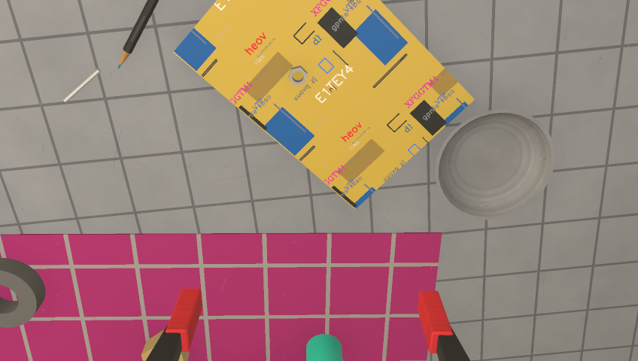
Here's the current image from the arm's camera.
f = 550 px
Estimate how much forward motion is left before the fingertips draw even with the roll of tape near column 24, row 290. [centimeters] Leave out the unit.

25.6

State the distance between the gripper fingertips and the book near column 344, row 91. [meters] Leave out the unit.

0.271

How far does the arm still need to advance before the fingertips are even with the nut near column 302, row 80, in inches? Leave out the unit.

10.4

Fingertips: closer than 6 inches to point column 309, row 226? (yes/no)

no

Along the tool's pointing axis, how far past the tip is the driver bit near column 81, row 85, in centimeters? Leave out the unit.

27.3

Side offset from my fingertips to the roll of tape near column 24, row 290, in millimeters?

left 260

